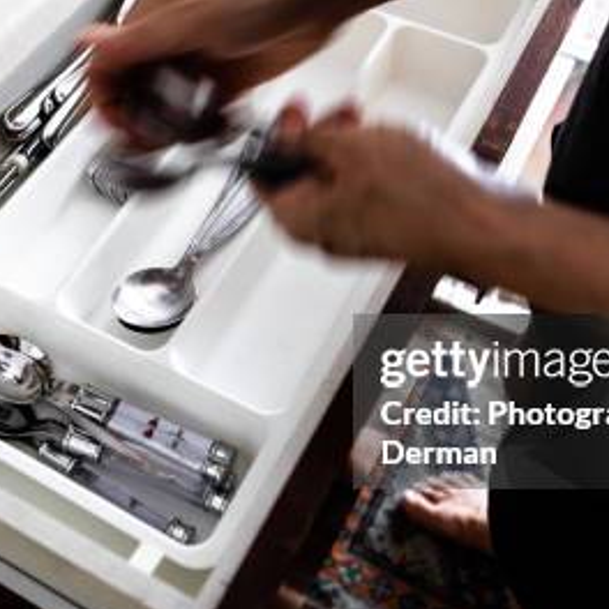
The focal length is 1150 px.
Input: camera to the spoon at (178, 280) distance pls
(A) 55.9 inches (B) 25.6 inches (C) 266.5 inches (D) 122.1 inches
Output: (B)
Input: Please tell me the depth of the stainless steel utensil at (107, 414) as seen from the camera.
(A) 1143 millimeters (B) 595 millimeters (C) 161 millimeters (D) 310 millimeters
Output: (B)
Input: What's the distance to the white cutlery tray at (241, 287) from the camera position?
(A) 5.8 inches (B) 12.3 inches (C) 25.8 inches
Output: (C)
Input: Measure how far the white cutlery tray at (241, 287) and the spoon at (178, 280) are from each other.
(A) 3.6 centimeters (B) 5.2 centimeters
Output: (A)
